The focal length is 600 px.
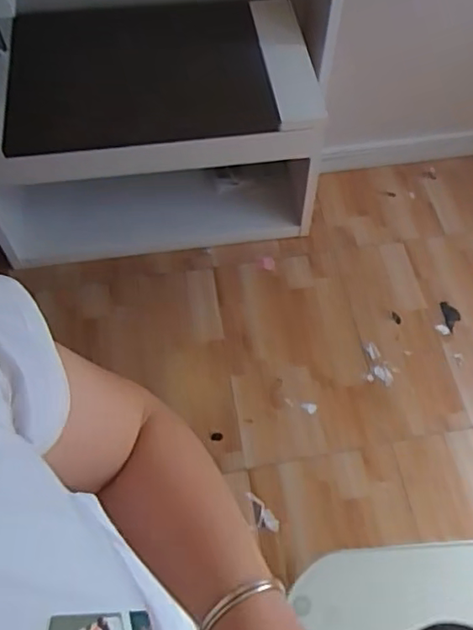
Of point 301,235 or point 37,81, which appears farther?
point 301,235

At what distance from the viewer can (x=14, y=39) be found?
4.843ft

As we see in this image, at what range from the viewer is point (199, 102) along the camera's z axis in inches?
58.76

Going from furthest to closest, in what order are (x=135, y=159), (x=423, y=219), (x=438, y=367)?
1. (x=423, y=219)
2. (x=438, y=367)
3. (x=135, y=159)

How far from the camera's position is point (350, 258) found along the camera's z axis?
1683 millimetres

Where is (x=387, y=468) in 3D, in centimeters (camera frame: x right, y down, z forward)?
(36.2, 36.4, 146.8)

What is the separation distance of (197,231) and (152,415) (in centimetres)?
135.4

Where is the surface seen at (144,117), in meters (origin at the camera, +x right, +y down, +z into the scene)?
(-0.234, -0.499, 1.497)

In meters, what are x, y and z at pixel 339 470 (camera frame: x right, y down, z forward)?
(0.247, 0.367, 1.472)

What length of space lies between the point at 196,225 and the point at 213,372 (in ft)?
1.486

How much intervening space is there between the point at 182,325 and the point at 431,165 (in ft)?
3.011

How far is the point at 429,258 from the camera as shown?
66.84 inches

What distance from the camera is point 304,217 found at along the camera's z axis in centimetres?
167.1

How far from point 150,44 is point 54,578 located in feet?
4.630

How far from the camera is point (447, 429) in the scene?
1497 millimetres

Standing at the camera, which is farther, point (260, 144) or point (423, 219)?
point (423, 219)

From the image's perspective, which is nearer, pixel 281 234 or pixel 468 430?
pixel 468 430

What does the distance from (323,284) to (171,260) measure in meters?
0.427

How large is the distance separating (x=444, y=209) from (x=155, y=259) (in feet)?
2.842

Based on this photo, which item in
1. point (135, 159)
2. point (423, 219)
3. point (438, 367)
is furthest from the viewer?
point (423, 219)

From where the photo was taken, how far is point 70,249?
1758 mm

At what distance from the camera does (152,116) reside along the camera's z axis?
4.932 feet

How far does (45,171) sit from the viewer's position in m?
1.368
